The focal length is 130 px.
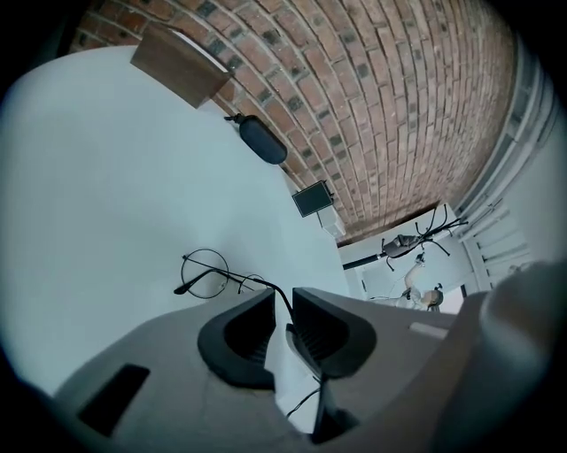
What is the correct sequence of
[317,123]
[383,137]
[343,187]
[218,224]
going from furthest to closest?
[343,187] > [383,137] > [317,123] > [218,224]

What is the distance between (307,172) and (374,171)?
13.86 inches

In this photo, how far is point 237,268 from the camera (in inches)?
7.23

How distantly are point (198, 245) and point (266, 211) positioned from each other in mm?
173

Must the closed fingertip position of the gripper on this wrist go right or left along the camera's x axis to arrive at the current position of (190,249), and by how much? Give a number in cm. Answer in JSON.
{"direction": "left", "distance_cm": 11.6}

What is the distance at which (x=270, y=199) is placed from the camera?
1.097ft

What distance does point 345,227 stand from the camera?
3.620ft

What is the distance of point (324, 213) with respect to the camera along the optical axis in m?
0.675

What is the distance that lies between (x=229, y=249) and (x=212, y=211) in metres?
0.059

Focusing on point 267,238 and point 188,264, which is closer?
point 188,264

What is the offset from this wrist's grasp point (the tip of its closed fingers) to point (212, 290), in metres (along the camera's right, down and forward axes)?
(-0.094, 0.028, 0.030)

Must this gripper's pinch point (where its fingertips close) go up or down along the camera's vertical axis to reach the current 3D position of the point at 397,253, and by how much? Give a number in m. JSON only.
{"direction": "down", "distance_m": 0.168}

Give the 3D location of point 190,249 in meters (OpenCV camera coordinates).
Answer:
(-0.109, 0.031, 0.135)

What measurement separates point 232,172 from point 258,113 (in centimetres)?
24.1

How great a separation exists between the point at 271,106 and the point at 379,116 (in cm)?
38.0

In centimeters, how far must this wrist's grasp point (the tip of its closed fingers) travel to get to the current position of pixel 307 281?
26.2

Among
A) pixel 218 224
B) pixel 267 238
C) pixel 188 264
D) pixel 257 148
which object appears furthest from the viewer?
pixel 257 148

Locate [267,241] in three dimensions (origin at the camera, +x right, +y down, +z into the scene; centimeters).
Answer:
(-3.3, 3.7, 26.2)

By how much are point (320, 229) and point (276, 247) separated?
1.305 feet

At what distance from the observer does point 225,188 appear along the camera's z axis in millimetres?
216

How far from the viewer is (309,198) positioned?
0.436 meters

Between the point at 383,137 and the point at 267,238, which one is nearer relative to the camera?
the point at 267,238

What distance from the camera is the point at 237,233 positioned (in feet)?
0.682

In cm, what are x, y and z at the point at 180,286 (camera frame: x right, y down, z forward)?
(-10.8, 6.6, 11.2)

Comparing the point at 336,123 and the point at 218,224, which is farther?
the point at 336,123

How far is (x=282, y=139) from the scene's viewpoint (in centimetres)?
41.2

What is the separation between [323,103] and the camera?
31.6cm
